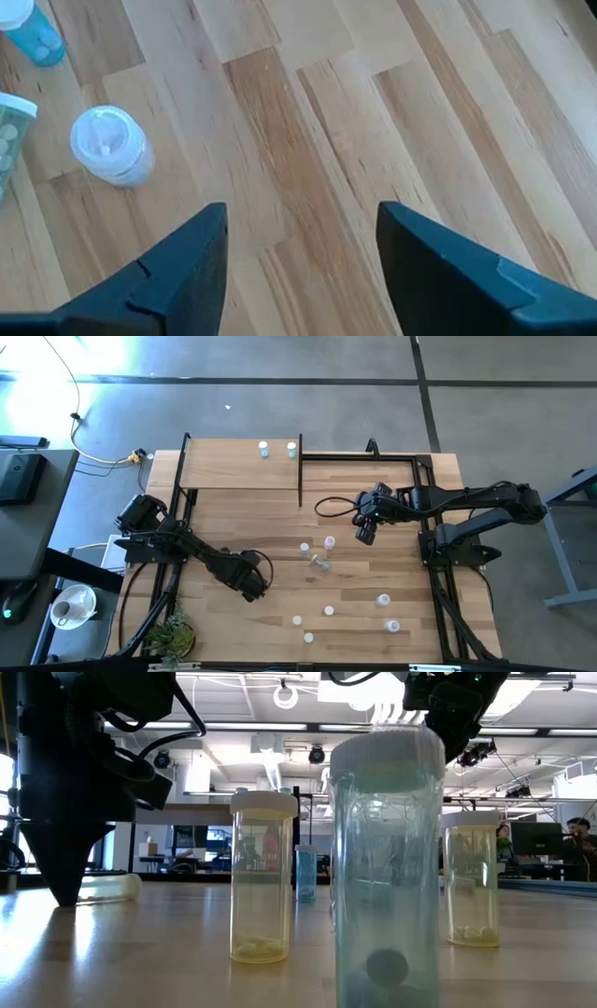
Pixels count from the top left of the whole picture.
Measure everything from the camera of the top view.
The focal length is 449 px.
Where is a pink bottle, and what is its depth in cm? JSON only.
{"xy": [111, 148], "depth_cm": 21.4}
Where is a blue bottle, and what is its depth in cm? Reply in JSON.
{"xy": [24, 21], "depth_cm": 22.7}
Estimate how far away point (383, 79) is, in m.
0.303
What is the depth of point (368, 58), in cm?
30.5
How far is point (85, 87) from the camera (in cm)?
27.9
